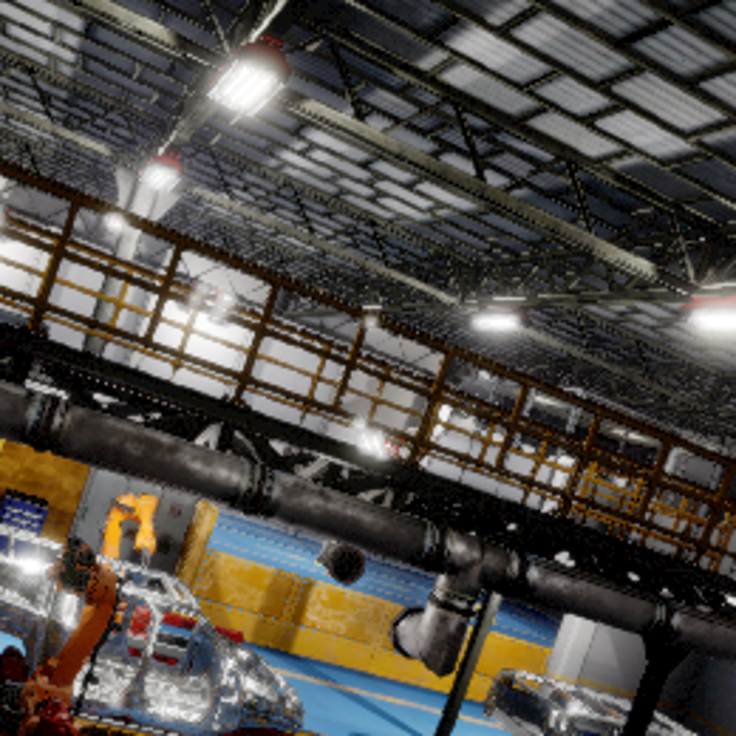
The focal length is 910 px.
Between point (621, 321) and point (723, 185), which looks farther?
point (621, 321)

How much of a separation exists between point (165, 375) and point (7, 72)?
57.0 ft

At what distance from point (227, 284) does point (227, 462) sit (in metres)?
27.1

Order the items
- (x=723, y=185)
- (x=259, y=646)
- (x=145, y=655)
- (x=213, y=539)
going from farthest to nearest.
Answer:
(x=213, y=539) > (x=259, y=646) > (x=723, y=185) > (x=145, y=655)

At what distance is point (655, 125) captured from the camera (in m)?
12.0

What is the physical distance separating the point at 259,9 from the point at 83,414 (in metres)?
5.84

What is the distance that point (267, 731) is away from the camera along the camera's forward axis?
10.8m

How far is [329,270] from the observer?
92.4ft

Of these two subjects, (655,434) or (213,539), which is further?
(213,539)

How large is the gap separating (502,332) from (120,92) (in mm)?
15163

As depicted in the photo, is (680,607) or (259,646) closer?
(680,607)

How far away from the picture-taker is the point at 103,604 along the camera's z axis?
7719 millimetres

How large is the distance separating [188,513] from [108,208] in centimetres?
1019

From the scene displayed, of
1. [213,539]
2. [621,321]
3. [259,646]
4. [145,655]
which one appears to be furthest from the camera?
[213,539]

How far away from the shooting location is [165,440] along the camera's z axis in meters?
8.13

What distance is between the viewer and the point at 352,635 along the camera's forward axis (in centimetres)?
1751

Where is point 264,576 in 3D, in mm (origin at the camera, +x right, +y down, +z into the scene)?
(-2012, 4025, 16807)

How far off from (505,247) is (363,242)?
4964 mm

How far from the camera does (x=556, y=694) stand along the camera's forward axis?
1367cm

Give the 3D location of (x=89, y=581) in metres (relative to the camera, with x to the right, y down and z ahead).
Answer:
(-2.49, 1.92, 7.71)

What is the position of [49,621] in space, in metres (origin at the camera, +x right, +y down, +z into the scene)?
(-3.45, 2.76, 9.29)

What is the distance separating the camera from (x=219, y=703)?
9.99 meters

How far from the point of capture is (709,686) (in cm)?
2006
